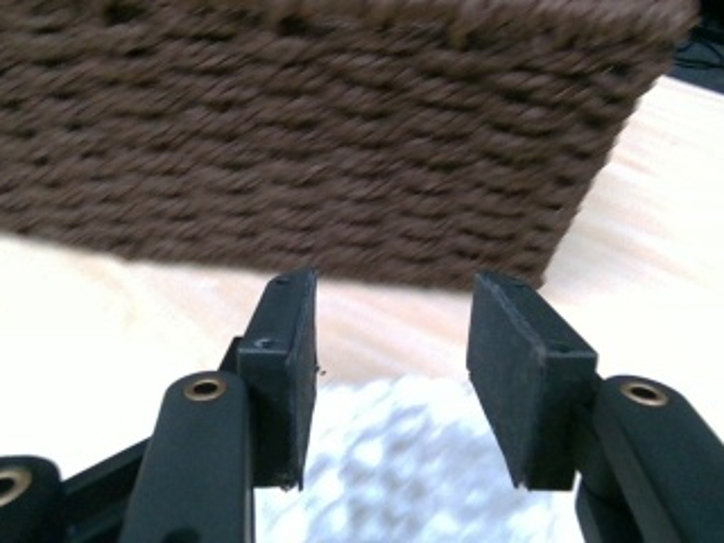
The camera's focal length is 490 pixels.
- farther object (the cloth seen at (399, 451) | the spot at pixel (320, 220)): spot at pixel (320, 220)
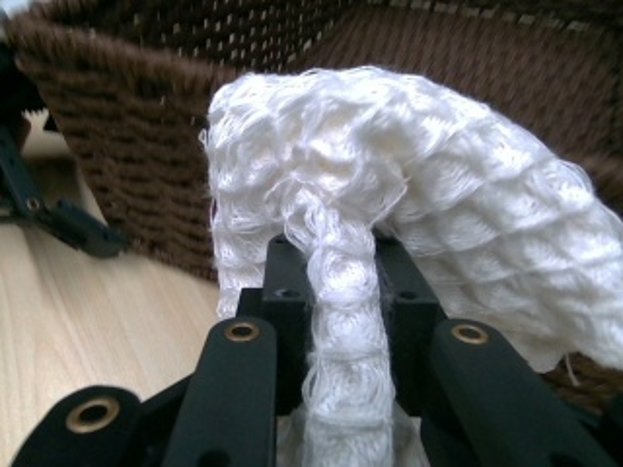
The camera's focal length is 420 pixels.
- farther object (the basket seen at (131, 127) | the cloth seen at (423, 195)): basket
